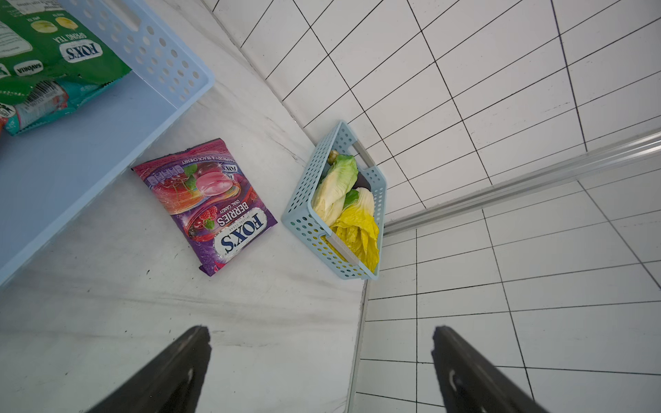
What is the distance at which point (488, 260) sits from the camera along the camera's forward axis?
0.49 metres

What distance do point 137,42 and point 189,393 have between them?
37.3cm

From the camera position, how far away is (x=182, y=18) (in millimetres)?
393

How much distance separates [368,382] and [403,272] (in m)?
0.25

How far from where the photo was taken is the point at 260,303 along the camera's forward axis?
13.36 inches

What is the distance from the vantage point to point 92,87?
9.44 inches

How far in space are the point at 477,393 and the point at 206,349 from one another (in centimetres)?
9.6

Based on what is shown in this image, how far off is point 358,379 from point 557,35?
69.1 cm

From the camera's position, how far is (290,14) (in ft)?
1.50

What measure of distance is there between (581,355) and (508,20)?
1.577ft

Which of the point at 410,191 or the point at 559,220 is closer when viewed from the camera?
the point at 559,220

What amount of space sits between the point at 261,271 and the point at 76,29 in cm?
34.0

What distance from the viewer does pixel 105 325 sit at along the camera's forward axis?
0.21 metres

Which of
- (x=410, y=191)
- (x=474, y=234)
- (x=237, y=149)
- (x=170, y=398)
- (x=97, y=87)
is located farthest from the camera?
(x=410, y=191)

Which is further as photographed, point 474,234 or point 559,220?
point 474,234

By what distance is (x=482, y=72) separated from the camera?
0.44m

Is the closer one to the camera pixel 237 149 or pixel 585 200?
pixel 237 149

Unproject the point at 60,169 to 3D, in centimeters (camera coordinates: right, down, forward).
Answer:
(-26.9, -3.5, 21.8)

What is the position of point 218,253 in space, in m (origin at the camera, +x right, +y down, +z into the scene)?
(-0.145, 0.056, 0.292)

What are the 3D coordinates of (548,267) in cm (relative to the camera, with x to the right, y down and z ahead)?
(38.0, 10.0, 42.1)

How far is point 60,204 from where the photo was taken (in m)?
0.21

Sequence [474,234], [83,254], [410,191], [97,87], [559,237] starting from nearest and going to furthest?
[83,254]
[97,87]
[559,237]
[474,234]
[410,191]

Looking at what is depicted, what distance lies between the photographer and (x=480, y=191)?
1.926 feet
